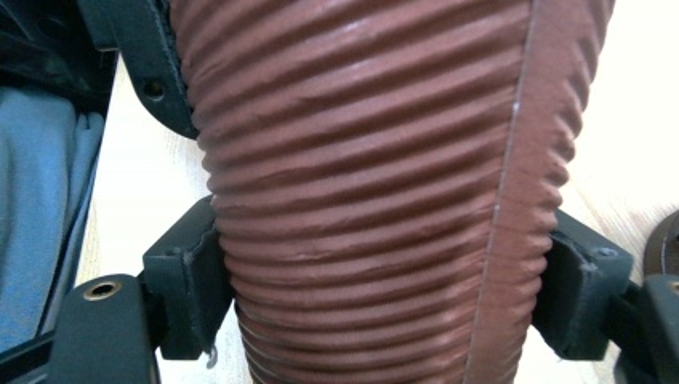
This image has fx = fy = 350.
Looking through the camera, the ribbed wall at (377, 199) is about 0.049 m away.
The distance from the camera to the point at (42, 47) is 0.227 m.
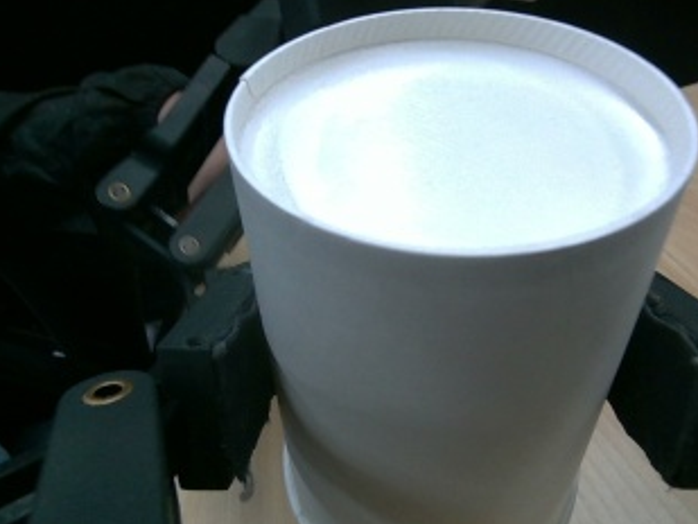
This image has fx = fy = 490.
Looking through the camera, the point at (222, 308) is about 0.077 m away.
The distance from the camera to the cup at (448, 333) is 0.050 m.
